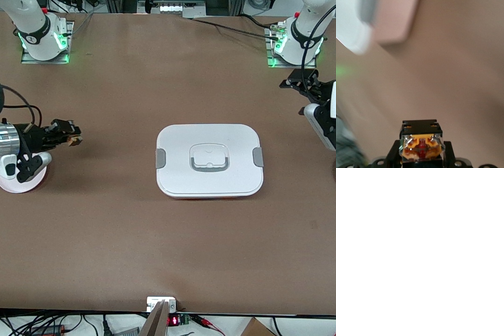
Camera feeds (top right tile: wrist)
Measured in 3D, the distance from the spot at (458, 113) to the switch at (421, 147) is 291 millimetres.
Measured in 3D, the distance from the spot at (444, 65) to the spot at (389, 20) is 164 millimetres.
Measured in 3D, the distance from the spot at (433, 23) to the spot at (391, 27) is 102 millimetres.
Measured in 3D, the distance from the spot at (435, 20) to the spot at (460, 56) is 106 millimetres.
